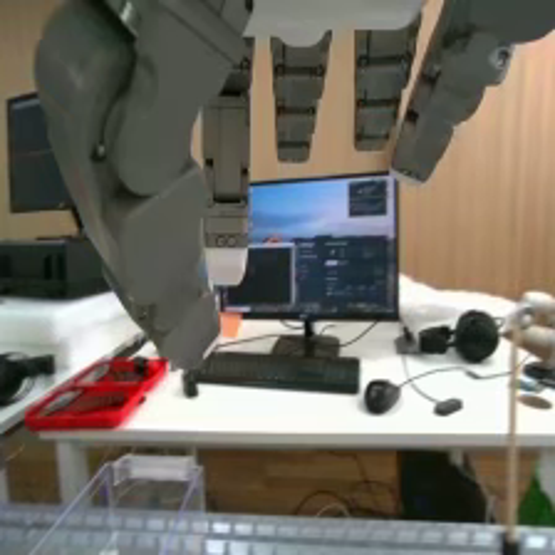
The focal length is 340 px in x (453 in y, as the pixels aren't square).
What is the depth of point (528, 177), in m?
2.309
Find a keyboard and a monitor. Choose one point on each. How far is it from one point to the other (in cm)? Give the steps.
Keyboard: at (221, 367), depth ≈ 91.1 cm
Monitor: at (320, 246), depth ≈ 100.9 cm
Difference in the image plane ≈ 37.4 cm
Depth difference = 100.9 - 91.1 = 9.8 cm
Distance = √(difference in the image plane² + depth difference²) = √(37.4² + 9.8²) = 38.7 cm
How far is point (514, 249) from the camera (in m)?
2.360
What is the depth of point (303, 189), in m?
1.027
